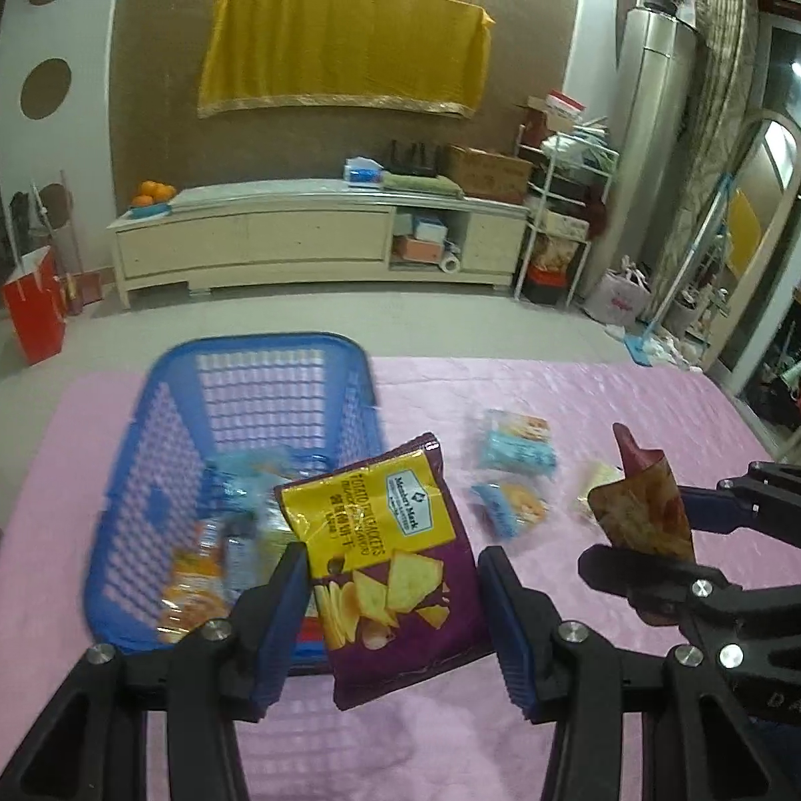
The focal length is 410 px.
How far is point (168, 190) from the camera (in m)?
1.123
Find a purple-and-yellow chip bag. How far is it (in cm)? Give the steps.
Pixel: (387, 572)
Opposite edges: (314, 591), (470, 546)
Size in the image = √((470 - 314)² + (591 - 546)²) = 162 px
Real size ≈ 4.3 cm
Depth = focal length · real size / size in the image = 410 · 4.3 / 162 = 10.9 cm
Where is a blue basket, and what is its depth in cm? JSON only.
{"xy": [254, 359], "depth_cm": 31.2}
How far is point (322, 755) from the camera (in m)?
0.212
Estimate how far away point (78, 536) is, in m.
0.288
